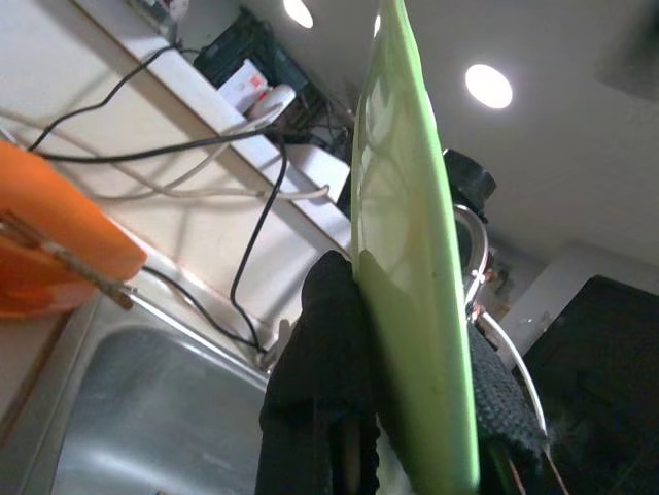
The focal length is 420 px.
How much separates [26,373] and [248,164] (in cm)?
34.8

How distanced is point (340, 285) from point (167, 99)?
489mm

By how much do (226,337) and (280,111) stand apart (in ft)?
1.026

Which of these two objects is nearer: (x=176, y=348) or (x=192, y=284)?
(x=176, y=348)

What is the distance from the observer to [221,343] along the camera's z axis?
553mm

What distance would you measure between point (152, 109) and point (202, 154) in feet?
0.246

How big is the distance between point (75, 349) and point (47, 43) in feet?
1.103

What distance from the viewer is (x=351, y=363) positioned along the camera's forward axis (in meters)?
0.064

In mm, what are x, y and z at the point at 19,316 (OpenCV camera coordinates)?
(-214, 41, 283)

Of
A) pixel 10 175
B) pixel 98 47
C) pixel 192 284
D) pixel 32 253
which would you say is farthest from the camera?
pixel 192 284

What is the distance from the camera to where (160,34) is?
44.4cm

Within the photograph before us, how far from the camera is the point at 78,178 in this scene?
0.484m

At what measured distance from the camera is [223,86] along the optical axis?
546mm

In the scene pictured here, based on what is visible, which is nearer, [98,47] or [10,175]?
[10,175]

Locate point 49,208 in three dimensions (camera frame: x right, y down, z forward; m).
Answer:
(-0.269, -0.045, 0.392)

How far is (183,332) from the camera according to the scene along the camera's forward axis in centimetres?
48.7

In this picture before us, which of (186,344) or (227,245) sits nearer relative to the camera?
(186,344)

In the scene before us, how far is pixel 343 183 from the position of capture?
55.7 cm

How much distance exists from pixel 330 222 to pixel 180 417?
1.028 feet

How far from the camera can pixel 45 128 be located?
17.21 inches

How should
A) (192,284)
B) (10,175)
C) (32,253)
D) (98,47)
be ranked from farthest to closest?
(192,284), (98,47), (10,175), (32,253)

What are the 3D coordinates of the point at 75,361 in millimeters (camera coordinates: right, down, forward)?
(-194, 80, 313)

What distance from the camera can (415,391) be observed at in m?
0.062
